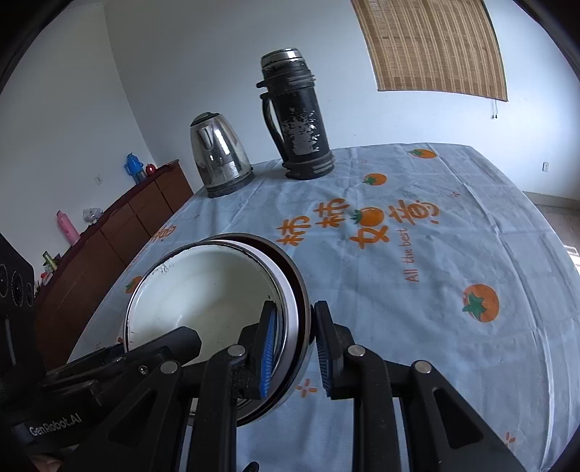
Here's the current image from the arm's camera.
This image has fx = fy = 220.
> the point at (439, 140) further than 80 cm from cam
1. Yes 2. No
1.
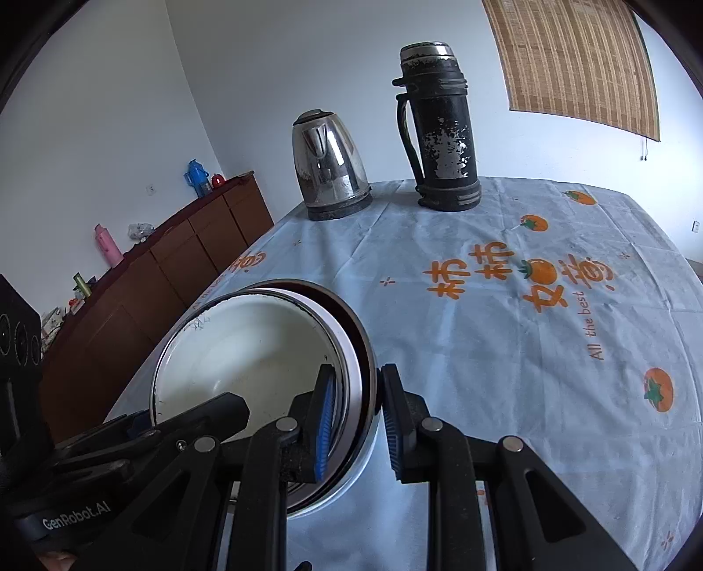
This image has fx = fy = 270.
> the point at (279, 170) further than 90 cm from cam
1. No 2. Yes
2.
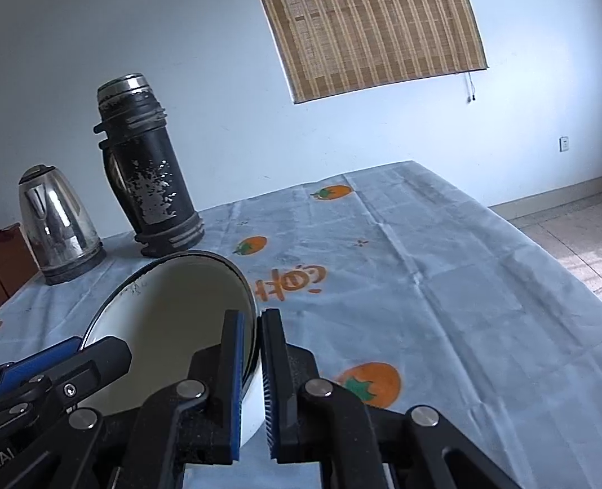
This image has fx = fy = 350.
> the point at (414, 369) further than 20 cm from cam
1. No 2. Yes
2.
